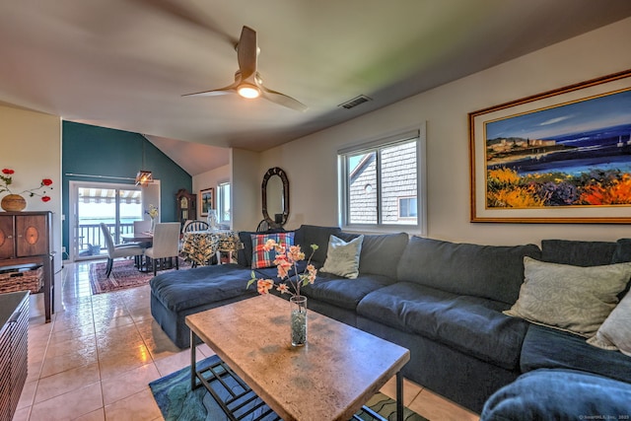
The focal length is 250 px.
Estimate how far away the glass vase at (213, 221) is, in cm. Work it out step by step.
Opposite edges: (210, 209), (213, 231)
Actual size ≈ 39.2 cm
Size in pixels = √((213 - 210)² + (231 - 209)²) = 22 px
Depth = focal length · actual size / size in pixels = 250 · 39.2 / 22 = 445.5 cm
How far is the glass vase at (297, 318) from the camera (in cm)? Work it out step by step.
Opposite edges: (298, 295), (298, 346)
Actual size ≈ 26.9 cm
Size in pixels = 346 - 295 = 51 px
Depth = focal length · actual size / size in pixels = 250 · 26.9 / 51 = 131.9 cm
